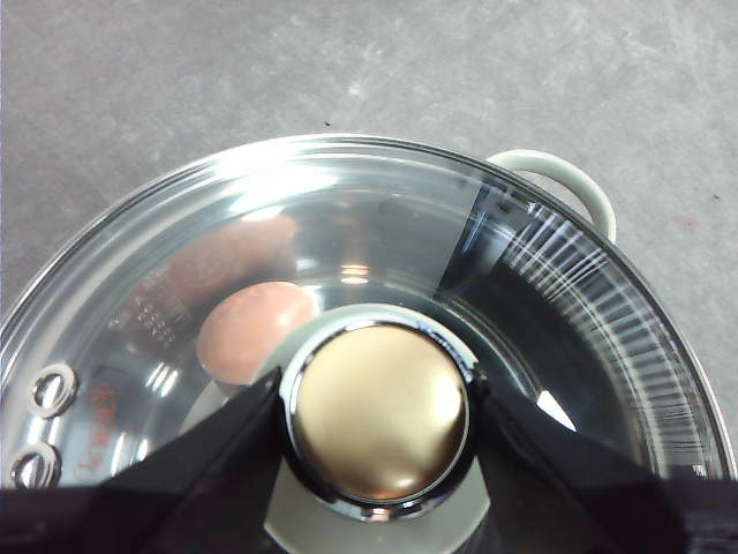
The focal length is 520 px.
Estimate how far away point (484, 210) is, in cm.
22.1
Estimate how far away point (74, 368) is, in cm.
18.2
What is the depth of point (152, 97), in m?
0.39
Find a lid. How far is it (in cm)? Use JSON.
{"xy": [159, 312], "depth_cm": 20.9}
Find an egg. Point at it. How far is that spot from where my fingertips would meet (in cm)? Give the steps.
Where the fingertips would meet: pixel (377, 383), depth ≈ 13.3 cm
Egg: pixel (245, 328), depth ≈ 23.5 cm
Ahead = object depth − fingertip depth = 23.5 − 13.3 = 10.2 cm
Right of the fingertips ≈ -5.9 cm
Down from the fingertips ≈ -0.4 cm
Distance = √(ahead² + right² + down²) = √(10.2² + (-5.9)² + (-0.4)²) = 11.8 cm
